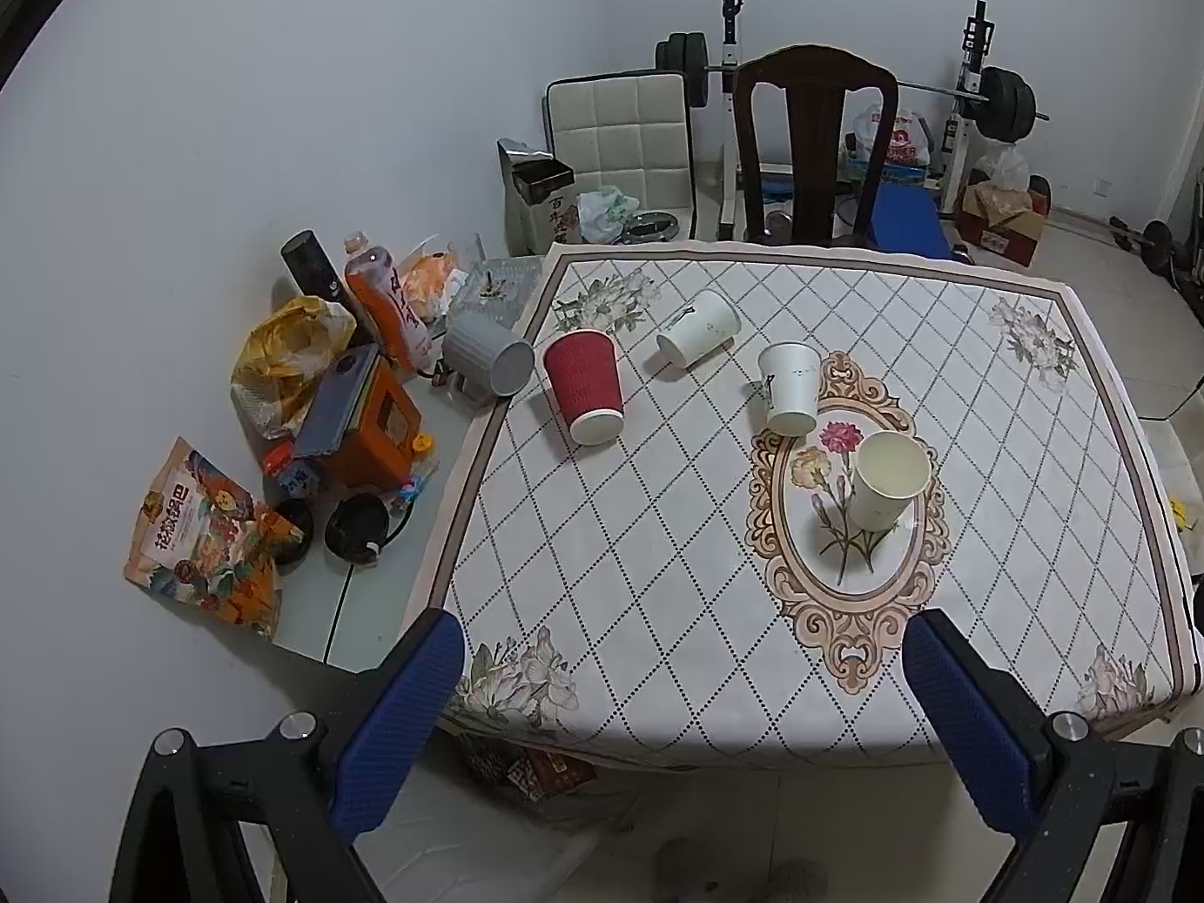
For the red ribbed cup at [585, 386], the width is 7 cm.
The distance from the dark wooden chair at [810, 136] to the cream paper cup at [888, 486] is 108 cm.
Measured end to end, the white paper cup at [790, 388] is approximately 10 cm.
The estimated depth of the grey cup at [489, 355] from the camera is 59 cm.
The distance from the camera to the dark wooden chair at [810, 136] is 113 cm.
In this photo, of the table at [642, 562] and the cream paper cup at [888, 486], the more distant one is the table.
To grasp the white paper cup at [790, 388], the gripper must open about 6 cm.
